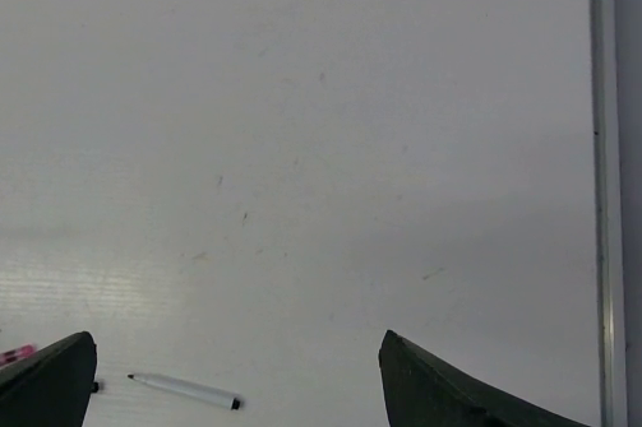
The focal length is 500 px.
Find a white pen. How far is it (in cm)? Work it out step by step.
Position in the image: (207, 394)
Endpoints: (133, 373), (242, 404)
Span in the image = √((242 - 133)² + (404 - 373)²) = 113 px
Physical span ≈ 8.7 cm
Depth = focal length · physical span / span in the image = 500 · 8.7 / 113 = 38.5 cm
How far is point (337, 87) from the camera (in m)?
0.406
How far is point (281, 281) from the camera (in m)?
0.388
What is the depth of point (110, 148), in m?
0.413
